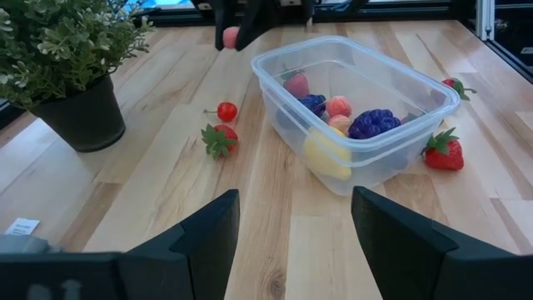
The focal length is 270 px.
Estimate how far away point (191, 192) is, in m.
0.268
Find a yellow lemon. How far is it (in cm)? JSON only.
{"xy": [322, 165], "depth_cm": 24.0}
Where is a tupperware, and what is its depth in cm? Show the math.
Pixel: (348, 71)
Opposite edges: (300, 42), (412, 162)
Span in pixels = √((412 − 300)² + (162 − 42)²) = 164 px
Real span ≈ 17.3 cm
Depth = focal length × real span / span in pixels = 270 × 17.3 / 164 = 28.5 cm
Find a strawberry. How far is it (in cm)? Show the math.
Pixel: (443, 151)
Opposite edges: (440, 133), (445, 169)
Span in pixels = √((445 − 440)² + (169 − 133)²) = 36 px
Real span ≈ 3.5 cm
Depth = focal length × real span / span in pixels = 270 × 3.5 / 36 = 26.2 cm
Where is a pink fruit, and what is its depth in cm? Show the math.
Pixel: (337, 104)
Opposite edges: (326, 106), (350, 106)
Span in pixels = 350 − 326 = 24 px
Real span ≈ 2.7 cm
Depth = focal length × real span / span in pixels = 270 × 2.7 / 24 = 30.4 cm
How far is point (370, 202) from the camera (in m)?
0.089
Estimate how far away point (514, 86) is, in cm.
37.0
